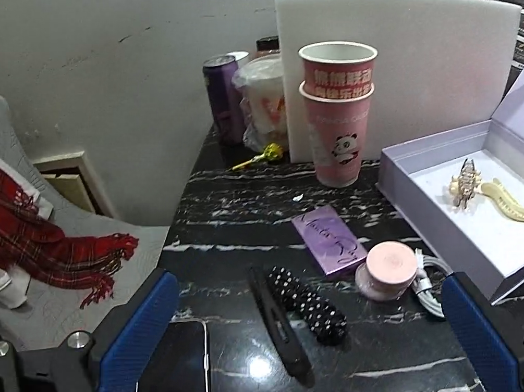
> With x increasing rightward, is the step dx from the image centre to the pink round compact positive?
yes
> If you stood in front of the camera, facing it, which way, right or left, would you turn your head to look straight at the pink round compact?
left
